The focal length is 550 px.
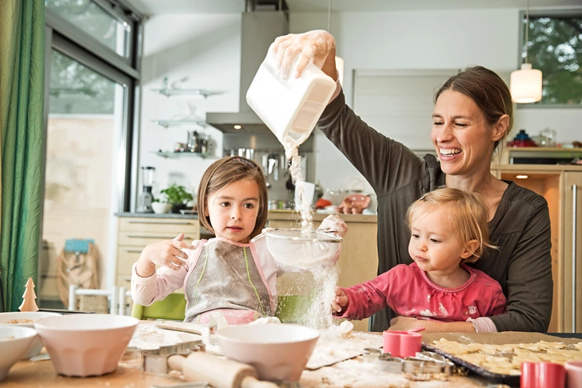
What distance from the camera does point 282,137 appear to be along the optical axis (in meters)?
1.12

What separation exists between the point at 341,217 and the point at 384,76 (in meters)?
1.83

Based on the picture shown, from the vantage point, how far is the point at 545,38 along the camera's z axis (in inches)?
198

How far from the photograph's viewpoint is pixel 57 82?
4.07 meters

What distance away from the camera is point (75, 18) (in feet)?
13.5

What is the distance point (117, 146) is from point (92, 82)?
2.59 ft

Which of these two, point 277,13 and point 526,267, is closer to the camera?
point 526,267

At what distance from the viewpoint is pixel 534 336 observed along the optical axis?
3.64 ft

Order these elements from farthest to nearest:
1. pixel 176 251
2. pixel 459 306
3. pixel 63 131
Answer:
pixel 63 131, pixel 459 306, pixel 176 251

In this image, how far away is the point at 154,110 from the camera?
208 inches

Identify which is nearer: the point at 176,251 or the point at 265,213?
the point at 176,251

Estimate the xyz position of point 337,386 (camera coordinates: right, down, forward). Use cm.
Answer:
(6, 27, 77)

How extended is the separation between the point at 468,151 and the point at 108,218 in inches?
158

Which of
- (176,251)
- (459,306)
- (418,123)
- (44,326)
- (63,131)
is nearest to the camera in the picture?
(44,326)

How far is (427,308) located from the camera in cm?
147

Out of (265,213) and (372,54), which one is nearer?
(265,213)

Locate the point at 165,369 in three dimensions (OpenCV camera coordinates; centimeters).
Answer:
(-18, 25, 80)

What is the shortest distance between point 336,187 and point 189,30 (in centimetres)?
208

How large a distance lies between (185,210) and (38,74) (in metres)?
1.77

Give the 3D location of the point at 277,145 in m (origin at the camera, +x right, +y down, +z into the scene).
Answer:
(-0.13, -0.45, 5.05)

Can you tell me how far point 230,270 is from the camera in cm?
157

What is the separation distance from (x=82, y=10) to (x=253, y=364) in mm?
4180

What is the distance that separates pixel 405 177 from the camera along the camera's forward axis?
1.73 metres
